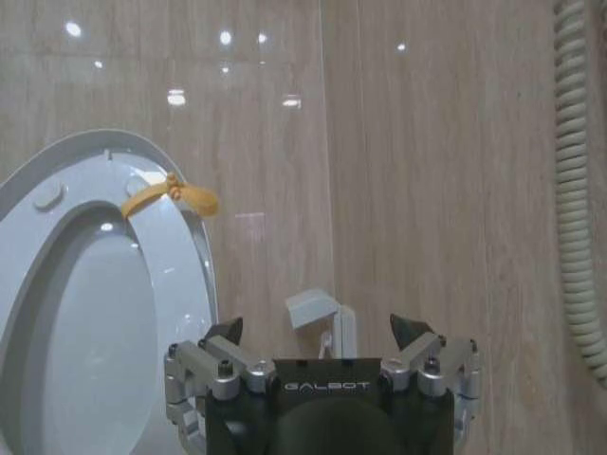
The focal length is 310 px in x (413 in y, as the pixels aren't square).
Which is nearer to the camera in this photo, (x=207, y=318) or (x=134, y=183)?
(x=207, y=318)

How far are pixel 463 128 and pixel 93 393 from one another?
612mm

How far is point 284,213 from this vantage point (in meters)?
0.841

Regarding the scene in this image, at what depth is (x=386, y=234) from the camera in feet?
1.988

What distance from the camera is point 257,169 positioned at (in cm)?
83.6

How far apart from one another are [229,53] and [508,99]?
0.725 metres

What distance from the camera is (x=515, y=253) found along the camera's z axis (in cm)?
32.7

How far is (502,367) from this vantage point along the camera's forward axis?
347 mm

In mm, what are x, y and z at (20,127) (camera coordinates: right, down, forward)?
(-668, -186, 713)

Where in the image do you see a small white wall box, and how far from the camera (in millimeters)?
(319, 310), 702 millimeters

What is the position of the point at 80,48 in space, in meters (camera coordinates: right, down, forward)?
(-0.564, -0.346, 0.760)

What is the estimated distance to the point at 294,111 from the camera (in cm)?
87.5

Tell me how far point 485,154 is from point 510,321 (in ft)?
0.481

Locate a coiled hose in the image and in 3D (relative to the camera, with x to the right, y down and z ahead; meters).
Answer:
(574, 180), at (0.237, -0.035, 0.269)

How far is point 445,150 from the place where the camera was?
0.434m

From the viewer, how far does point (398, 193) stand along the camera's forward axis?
1.816 ft

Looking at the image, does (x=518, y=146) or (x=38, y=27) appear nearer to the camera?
(x=518, y=146)

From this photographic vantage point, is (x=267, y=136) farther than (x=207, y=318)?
Yes

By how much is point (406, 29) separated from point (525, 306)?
14.82 inches
